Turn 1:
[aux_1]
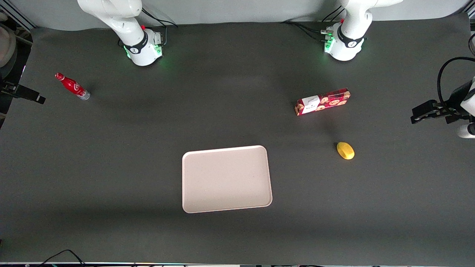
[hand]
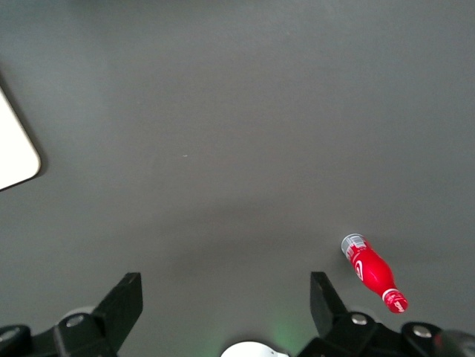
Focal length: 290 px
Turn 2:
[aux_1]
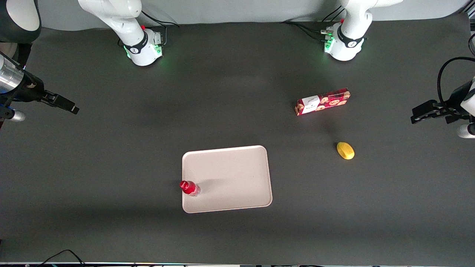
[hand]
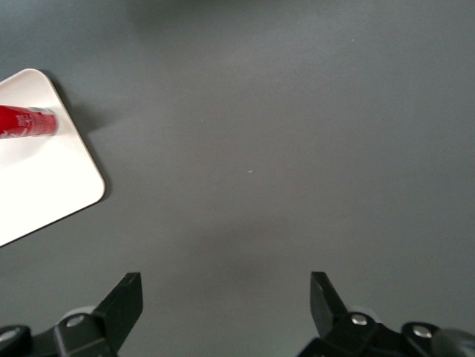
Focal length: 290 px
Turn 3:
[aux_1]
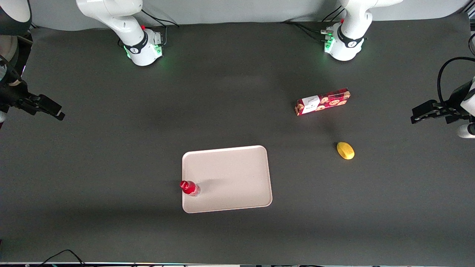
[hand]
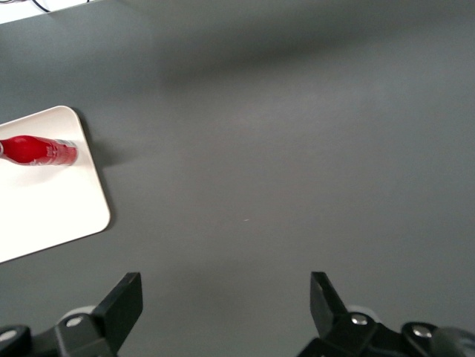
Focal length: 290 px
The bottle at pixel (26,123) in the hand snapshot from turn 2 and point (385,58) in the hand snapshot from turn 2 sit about 608 mm from each other.
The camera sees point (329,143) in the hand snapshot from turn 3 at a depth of 580 mm.
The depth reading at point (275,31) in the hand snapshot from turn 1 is 491 mm.
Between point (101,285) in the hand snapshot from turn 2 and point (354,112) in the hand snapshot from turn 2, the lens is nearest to point (354,112) in the hand snapshot from turn 2.
